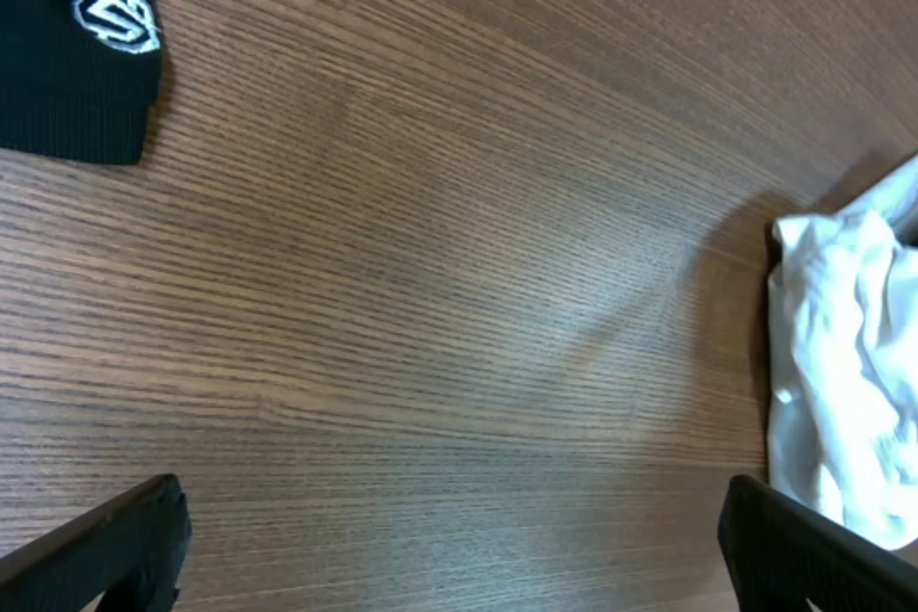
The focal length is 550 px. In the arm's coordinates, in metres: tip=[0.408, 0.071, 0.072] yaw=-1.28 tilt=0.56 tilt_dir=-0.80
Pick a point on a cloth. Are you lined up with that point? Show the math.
Cloth: pixel (36, 75)
Spot straight below the gripper: (316, 365)
Gap right in the picture ≈ -0.059 m
Gap up in the picture ≈ 0.075 m
Picture right, in the arm's axes = (cos(yaw), sin(yaw)) = (cos(-1.28), sin(-1.28)) = (0.287, -0.958)
Picture up, in the arm's axes = (-sin(yaw), cos(yaw)) = (0.958, 0.287)
Move = gap right × picture right + gap up × picture up = -0.059 × (0.287, -0.958) + 0.075 × (0.958, 0.287) = (0.055, 0.078) m
Target = tip + move = (0.408, 0.071) + (0.055, 0.078) = (0.463, 0.149) m
Distance to move = √(0.055² + 0.078²) = 0.095 m
Lined up (within 0.02 m)? 0.095 ≥ 0.02, so no
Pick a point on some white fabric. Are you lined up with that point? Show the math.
White fabric: pixel (886, 339)
Spot straight below the gripper: (316, 365)
Gap right in the picture ≈ 0.247 m
Gap up in the picture ≈ -0.010 m, ignoring height (the point only appears above the landing spot because of the viewpoint)
Picture right, in the arm's axes = (cos(yaw), sin(yaw)) = (cos(-1.28), sin(-1.28)) = (0.287, -0.958)
Picture up, in the arm's axes = (-sin(yaw), cos(yaw)) = (0.958, 0.287)
Move = gap right × picture right + gap up × picture up = 0.247 × (0.287, -0.958) + (-0.010) × (0.958, 0.287) = (0.061, -0.239) m
Target = tip + move = (0.408, 0.071) + (0.061, -0.239) = (0.469, -0.168) m
Distance to move = √(0.061² + (-0.239)²) = 0.247 m
Lined up (within 0.02 m)? 0.247 ≥ 0.02, so no
